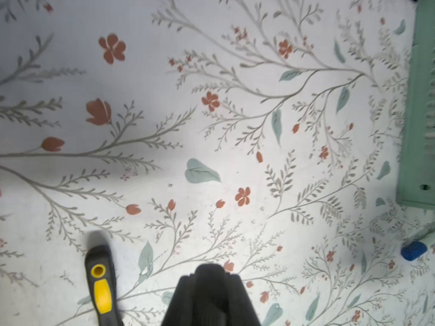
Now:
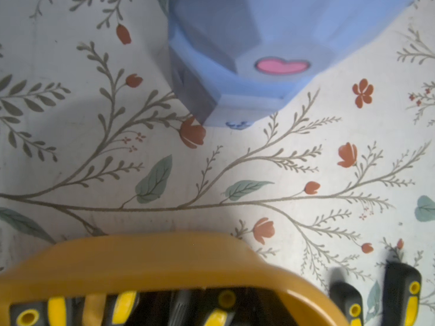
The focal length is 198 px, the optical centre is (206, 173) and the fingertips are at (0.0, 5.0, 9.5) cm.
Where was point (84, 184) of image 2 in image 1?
out of view
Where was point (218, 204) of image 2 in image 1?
out of view
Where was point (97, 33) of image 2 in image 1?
out of view
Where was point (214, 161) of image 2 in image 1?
out of view
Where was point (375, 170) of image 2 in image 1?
[135, 130]
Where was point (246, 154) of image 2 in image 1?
out of view
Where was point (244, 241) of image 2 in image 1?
out of view
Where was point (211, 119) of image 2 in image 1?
out of view
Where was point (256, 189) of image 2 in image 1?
out of view
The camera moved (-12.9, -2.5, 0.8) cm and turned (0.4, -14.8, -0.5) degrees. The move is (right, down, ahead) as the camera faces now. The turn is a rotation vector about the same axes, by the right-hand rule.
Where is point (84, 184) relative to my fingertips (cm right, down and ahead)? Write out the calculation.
Match in image 1: out of view, so can't triangulate
Depth by eye ≈ 11.1 cm
Right of the camera = (x − centre x) × depth / focal length = (84 − 206) × 11.1 / 198 = -6.8 cm
Down from the camera = (y − centre y) × depth / focal length = (184 − 173) × 11.1 / 198 = 0.6 cm
Offset = (right, down, depth) − fingertips = (-6.8, 0.6, 11.1) − (0.0, 5.0, 9.5) = (-6.8, -4.4, 1.6) cm
Is that point where the fingertips would close? no
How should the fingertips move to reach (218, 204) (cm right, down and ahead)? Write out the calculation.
Match in image 1: out of view, so can't triangulate
Depth by eye ≈ 12.3 cm
Right of the camera = (x − centre x) × depth / focal length = (218 − 206) × 12.3 / 198 = 0.7 cm
Down from the camera = (y − centre y) × depth / focal length = (204 − 173) × 12.3 / 198 = 1.9 cm
Offset = (right, down, depth) − fingertips = (0.7, 1.9, 12.3) − (0.0, 5.0, 9.5) = (0.7, -3.1, 2.8) cm
Is that point where the fingertips would close? no
